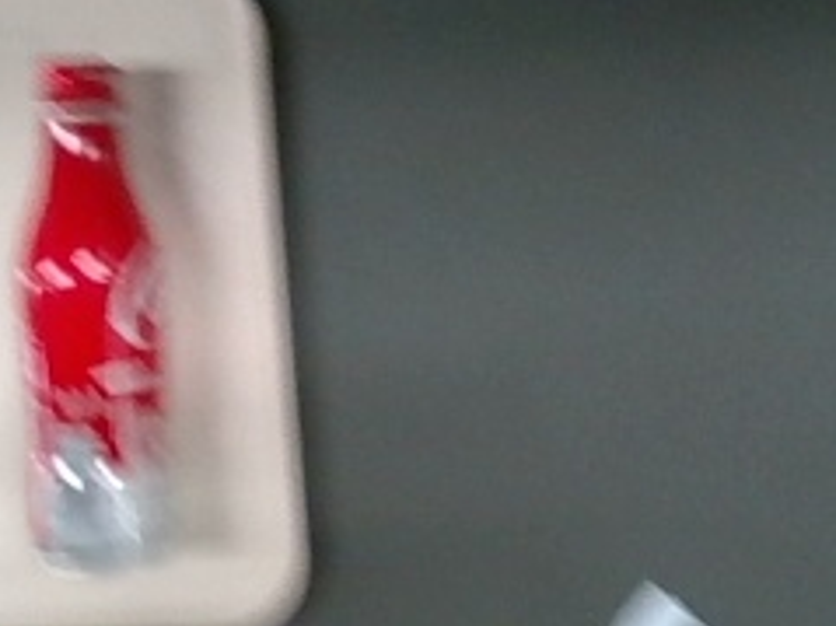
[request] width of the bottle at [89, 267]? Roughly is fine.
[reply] 5 centimeters
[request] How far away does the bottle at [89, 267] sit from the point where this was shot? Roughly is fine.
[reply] 49 centimeters
